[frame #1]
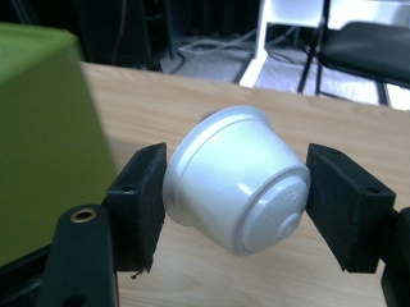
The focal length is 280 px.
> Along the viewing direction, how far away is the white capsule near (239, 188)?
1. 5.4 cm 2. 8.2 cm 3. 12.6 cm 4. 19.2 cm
2
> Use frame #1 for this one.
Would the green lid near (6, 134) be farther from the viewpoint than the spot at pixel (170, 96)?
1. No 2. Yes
1
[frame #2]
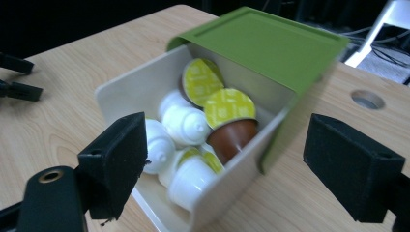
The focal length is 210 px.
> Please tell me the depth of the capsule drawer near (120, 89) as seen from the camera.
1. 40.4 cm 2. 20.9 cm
2
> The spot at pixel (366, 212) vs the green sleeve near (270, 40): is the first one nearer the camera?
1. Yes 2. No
1
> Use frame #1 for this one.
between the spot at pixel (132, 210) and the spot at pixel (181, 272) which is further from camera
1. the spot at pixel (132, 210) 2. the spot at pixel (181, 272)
2
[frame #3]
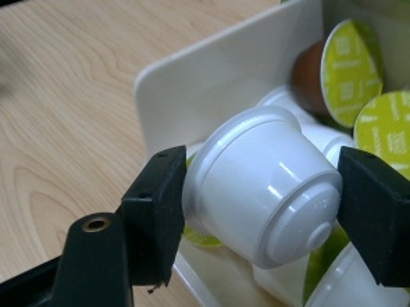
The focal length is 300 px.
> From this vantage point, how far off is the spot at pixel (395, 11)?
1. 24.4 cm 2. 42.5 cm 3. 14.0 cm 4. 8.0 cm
3
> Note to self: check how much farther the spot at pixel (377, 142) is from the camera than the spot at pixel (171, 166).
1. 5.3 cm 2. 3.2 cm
1
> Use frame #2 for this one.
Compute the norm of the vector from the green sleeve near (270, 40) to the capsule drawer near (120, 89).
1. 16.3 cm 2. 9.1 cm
1
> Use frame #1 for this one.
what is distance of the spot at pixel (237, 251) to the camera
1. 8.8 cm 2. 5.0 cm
1
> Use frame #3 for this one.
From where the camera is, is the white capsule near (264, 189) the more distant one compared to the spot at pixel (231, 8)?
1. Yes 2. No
2
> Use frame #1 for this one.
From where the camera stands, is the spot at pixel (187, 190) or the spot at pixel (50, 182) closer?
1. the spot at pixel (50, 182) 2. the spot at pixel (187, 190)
2
